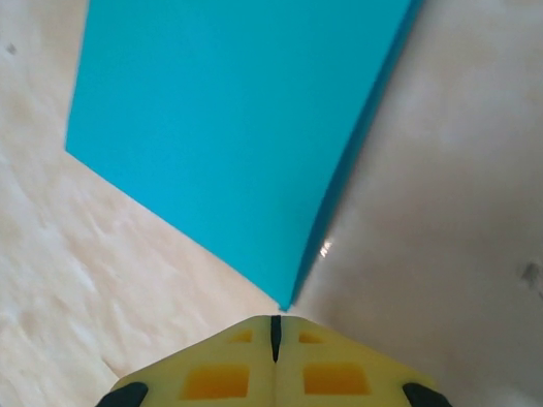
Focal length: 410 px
Measured from the fingertips, the sheet at (244, 88) is 6 cm away.
